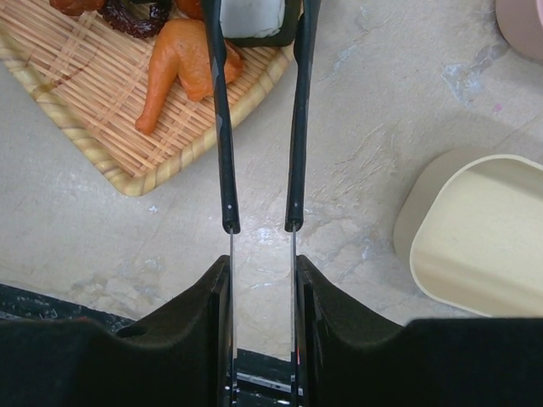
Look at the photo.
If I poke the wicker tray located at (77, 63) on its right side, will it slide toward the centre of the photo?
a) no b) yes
a
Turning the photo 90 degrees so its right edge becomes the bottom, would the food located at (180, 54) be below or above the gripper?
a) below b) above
b
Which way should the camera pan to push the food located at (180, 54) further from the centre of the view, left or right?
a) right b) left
a
